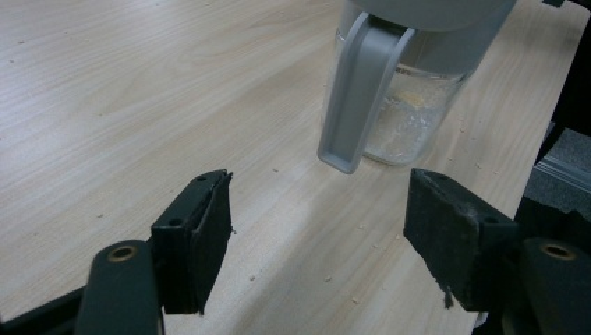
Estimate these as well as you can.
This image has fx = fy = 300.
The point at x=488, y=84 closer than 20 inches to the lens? yes
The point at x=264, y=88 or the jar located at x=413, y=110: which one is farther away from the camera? The point at x=264, y=88 is the farther one.
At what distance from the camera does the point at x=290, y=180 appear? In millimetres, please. Looks like 179 millimetres.
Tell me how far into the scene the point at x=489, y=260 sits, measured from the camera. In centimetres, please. It's about 6.7 centimetres away.
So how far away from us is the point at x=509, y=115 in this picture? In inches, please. Close to 9.3 inches.
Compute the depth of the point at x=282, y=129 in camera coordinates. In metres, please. Close to 0.207 metres.
